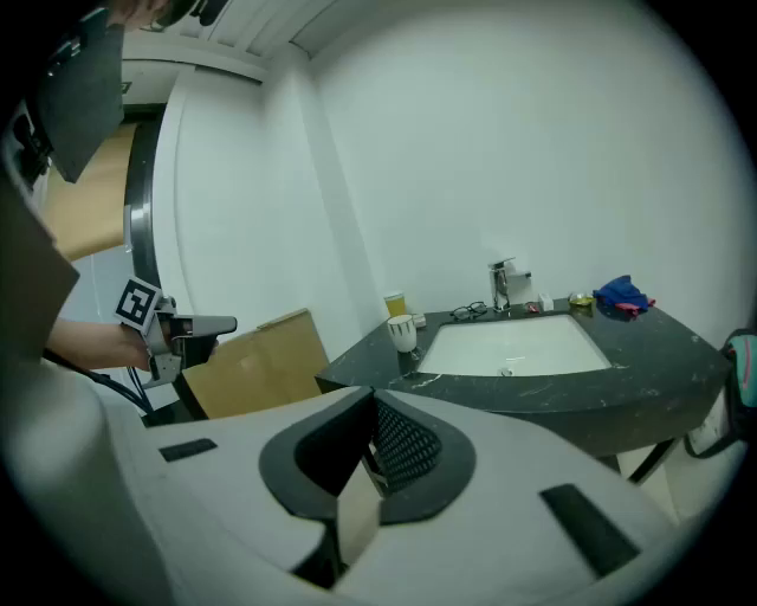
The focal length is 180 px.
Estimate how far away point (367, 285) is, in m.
0.825
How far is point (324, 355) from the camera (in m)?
0.935
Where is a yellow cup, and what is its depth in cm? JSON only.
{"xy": [395, 300], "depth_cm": 68.7}
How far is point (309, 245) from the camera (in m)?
0.785
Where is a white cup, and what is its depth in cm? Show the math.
Position in the image: (400, 327)
Opposite edges: (398, 316), (409, 352)
Span in pixels = √((409 - 398)² + (352 - 316)²) = 38 px
True span ≈ 10.4 cm
Distance = focal length · true span / span in pixels = 180 · 10.4 / 38 = 49.3 cm
